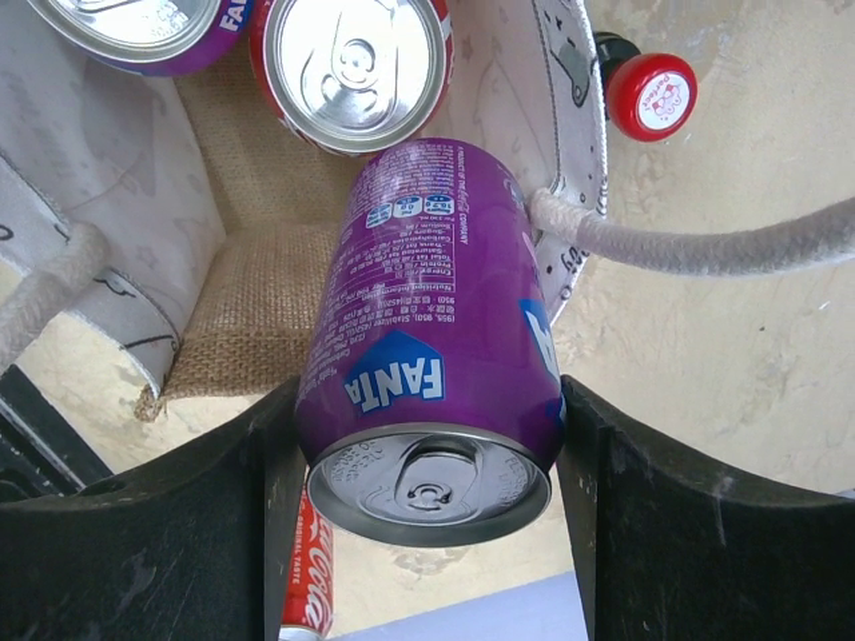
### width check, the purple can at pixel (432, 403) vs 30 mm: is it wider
yes

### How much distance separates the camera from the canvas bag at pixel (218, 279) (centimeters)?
~21.2 cm

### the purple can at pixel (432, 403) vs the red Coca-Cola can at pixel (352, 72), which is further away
the red Coca-Cola can

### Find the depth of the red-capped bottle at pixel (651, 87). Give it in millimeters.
~217 mm

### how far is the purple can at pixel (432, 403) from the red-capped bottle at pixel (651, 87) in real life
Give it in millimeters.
~186 mm

